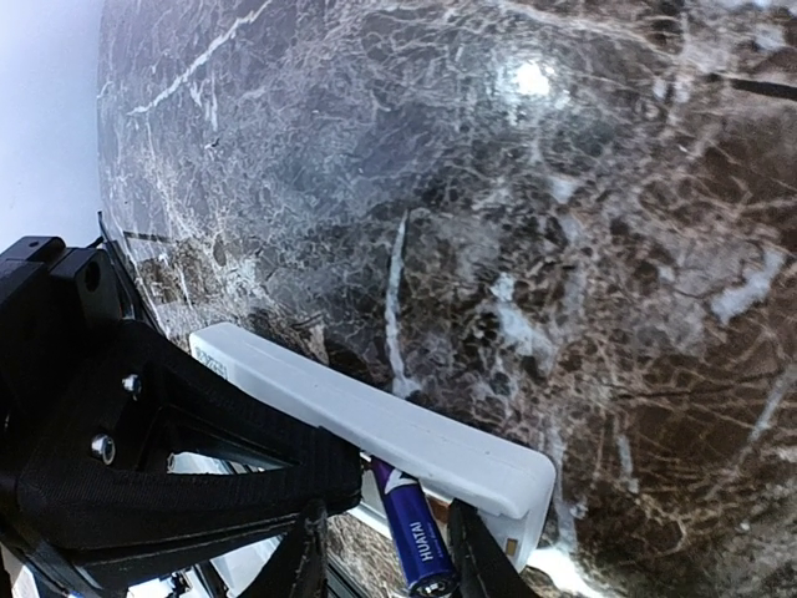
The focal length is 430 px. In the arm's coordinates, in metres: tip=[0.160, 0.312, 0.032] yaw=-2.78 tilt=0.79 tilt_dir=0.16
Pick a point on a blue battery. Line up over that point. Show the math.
Blue battery: at (430, 573)
Spot straight below the gripper: (454, 467)
Gap right in the image ≈ 0.021 m (as if seen from straight overhead; perspective puts the point's pixel left of the landing spot)
Gap up in the image ≈ 0.005 m (as if seen from straight overhead; perspective puts the point's pixel below the landing spot)
Image right, in the arm's axes = (cos(yaw), sin(yaw)) = (cos(-2.78), sin(-2.78)) = (-0.935, -0.354)
Image up, in the arm's axes = (-sin(yaw), cos(yaw)) = (0.354, -0.935)
Move = gap right × image right + gap up × image up = 0.021 × (-0.935, -0.354) + 0.005 × (0.354, -0.935) = (-0.018, -0.012) m
Goal = tip + move = (0.160, 0.312) + (-0.018, -0.012) = (0.142, 0.300) m
Length of the move = √((-0.018)² + (-0.012)²) = 0.022 m
Lined up before moving (within 0.02 m)? 0.022 ≥ 0.02, so no
